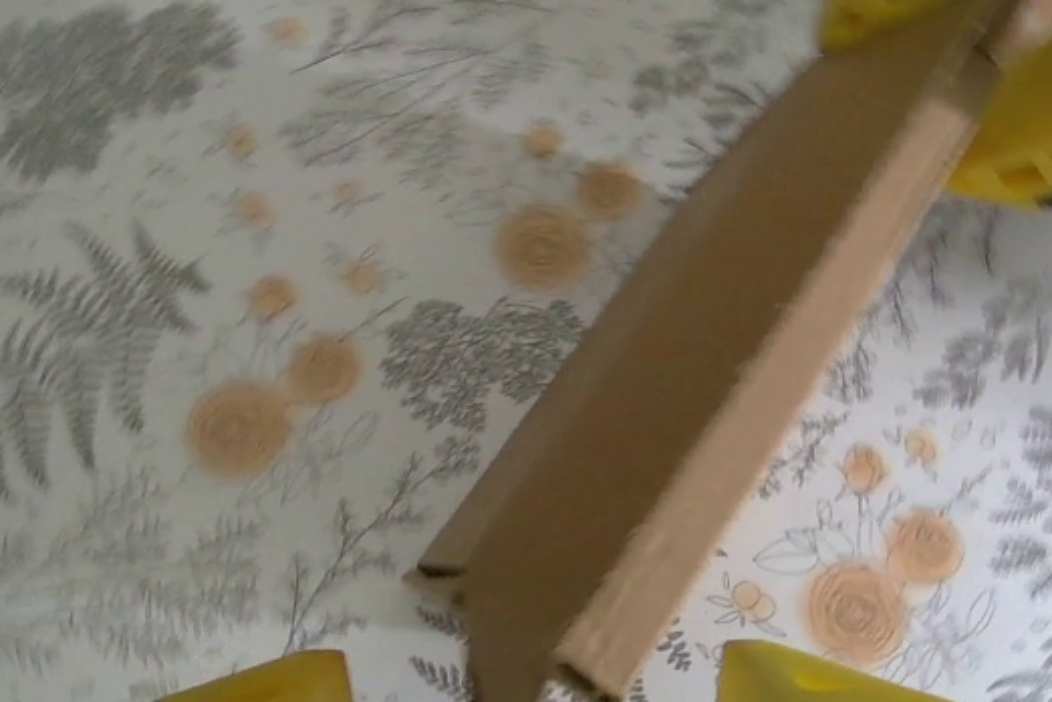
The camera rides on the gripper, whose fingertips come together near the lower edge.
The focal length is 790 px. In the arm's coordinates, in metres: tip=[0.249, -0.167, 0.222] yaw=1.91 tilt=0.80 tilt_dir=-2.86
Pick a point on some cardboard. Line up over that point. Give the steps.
Cardboard: at (575, 551)
Where the gripper would land: (522, 682)
Gap right in the image ≈ 0.010 m
Gap up in the image ≈ 0.023 m
Image right, in the arm's axes = (cos(yaw), sin(yaw)) = (cos(1.91), sin(1.91)) = (-0.333, 0.943)
Image up, in the arm's axes = (-sin(yaw), cos(yaw)) = (-0.943, -0.333)
Move = gap right × image right + gap up × image up = 0.010 × (-0.333, 0.943) + 0.023 × (-0.943, -0.333) = (-0.025, 0.002) m
New position = tip + move = (0.249, -0.167) + (-0.025, 0.002) = (0.224, -0.165) m
Length of the move = √((-0.025)² + 0.002²) = 0.025 m
Lined up before the move (within 0.02 m)? 0.025 ≥ 0.02, so no
